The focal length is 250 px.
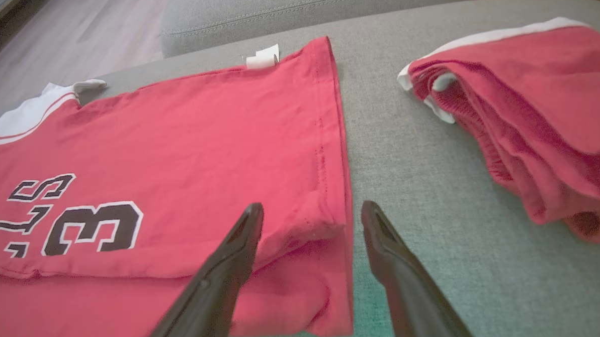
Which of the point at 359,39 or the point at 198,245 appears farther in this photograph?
the point at 359,39

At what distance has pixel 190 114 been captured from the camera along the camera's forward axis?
22.1cm

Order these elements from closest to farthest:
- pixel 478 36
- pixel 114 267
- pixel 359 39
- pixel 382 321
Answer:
pixel 382 321
pixel 114 267
pixel 478 36
pixel 359 39

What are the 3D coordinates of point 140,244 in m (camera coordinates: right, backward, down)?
(-0.104, -0.158, 0.049)

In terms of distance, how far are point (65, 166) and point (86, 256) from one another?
0.355ft

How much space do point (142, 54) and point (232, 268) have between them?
1.363 meters

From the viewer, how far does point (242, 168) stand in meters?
0.175

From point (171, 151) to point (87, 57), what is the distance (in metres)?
1.507

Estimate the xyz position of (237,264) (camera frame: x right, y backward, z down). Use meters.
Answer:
(-0.020, -0.078, 0.031)

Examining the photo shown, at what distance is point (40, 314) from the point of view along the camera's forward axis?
0.139 meters

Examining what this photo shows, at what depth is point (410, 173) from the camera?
15.4 centimetres

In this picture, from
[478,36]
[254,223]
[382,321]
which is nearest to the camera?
[254,223]

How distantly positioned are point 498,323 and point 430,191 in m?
0.074

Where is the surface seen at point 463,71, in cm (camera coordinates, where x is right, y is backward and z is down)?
(8.2, -12.4, -4.9)

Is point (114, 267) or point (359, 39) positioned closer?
point (114, 267)

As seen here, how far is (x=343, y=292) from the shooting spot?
11.4 cm

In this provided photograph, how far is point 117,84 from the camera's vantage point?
0.298m

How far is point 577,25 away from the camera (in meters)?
0.166

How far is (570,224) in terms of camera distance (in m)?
0.118

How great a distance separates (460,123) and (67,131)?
0.342m

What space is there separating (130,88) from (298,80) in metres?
0.199

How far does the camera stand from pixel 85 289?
14.9 cm

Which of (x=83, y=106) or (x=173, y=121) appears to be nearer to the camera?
(x=173, y=121)
